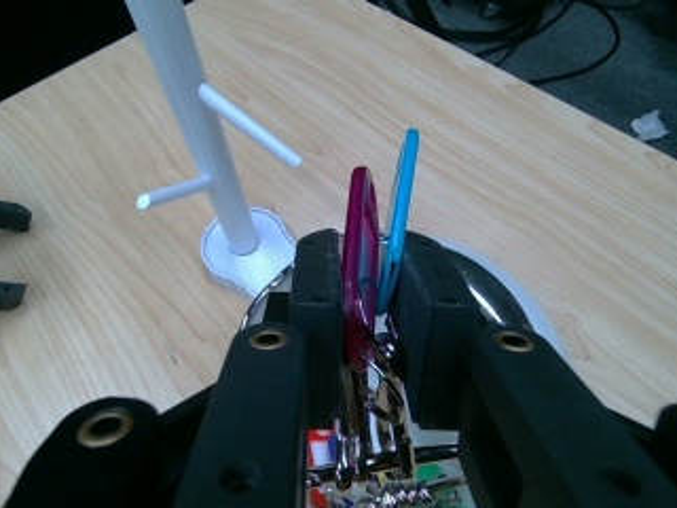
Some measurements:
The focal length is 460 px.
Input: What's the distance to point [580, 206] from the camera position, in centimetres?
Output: approx. 32 cm
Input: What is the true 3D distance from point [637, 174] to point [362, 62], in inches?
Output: approx. 9 in
